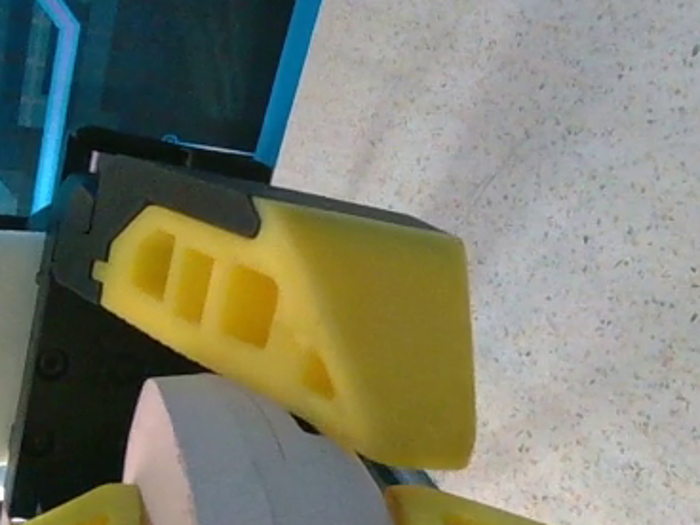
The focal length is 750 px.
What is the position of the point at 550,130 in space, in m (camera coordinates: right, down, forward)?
(0.114, -0.076, 0.439)

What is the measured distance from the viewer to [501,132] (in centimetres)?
47.2

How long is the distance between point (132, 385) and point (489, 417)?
34.5 cm

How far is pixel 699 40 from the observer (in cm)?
36.5

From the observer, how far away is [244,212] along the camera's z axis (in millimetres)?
98

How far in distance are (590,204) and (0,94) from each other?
537 mm

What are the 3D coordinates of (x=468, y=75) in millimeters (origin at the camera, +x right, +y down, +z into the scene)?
(78, -124, 503)

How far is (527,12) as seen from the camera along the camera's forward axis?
46.1 centimetres

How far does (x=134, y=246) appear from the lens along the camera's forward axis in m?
0.114

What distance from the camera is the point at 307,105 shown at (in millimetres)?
693

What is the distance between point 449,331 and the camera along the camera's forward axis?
0.096 meters

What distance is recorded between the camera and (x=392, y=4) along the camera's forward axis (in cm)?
58.4

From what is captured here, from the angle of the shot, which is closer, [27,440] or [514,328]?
[27,440]

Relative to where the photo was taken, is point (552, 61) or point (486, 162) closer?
point (552, 61)

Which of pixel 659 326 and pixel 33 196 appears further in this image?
pixel 33 196

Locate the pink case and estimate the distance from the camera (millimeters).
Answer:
[255, 518], 76 millimeters

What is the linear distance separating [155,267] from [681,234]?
12.28 inches
